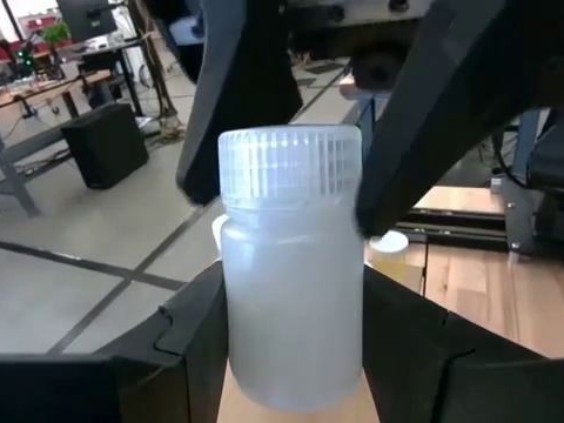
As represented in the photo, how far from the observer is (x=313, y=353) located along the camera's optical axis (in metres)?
0.087

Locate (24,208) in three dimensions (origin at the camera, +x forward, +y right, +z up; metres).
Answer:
(2.870, -2.031, 0.023)

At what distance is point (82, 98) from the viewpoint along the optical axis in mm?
3633

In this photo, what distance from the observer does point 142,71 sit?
440.8 centimetres

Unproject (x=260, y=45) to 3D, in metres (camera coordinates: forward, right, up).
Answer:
(0.117, -0.007, 0.051)

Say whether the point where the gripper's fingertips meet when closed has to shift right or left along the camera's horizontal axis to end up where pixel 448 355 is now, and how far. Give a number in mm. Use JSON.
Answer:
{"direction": "right", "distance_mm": 22}

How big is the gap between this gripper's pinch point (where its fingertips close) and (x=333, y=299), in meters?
0.025

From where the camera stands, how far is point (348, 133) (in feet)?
0.279

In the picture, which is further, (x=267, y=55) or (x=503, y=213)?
(x=503, y=213)

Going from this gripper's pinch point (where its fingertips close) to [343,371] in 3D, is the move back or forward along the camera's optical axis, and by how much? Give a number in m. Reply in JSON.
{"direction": "back", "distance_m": 0.020}

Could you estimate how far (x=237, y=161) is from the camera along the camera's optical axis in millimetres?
85

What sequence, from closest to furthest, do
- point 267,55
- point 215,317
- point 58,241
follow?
point 215,317 < point 267,55 < point 58,241

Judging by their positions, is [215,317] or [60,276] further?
[60,276]

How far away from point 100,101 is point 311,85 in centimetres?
237.8

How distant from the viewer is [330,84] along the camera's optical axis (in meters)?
4.490

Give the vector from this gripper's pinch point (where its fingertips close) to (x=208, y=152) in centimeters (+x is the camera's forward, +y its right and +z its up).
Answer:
(0.1, -2.6, 3.7)

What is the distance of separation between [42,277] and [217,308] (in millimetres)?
2515

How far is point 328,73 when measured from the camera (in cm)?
491.4

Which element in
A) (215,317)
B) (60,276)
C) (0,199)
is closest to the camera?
(215,317)

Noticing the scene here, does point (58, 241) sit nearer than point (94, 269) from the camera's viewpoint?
No

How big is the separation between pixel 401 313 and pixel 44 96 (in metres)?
3.521

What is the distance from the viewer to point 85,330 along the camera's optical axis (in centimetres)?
172.6

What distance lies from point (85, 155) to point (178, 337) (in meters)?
3.306

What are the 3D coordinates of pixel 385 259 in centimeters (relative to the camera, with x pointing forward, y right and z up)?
(27.9, 7.5, -3.4)

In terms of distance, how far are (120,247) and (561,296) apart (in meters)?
2.279

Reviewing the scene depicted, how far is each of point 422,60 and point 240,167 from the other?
43 millimetres

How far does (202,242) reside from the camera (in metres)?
2.216
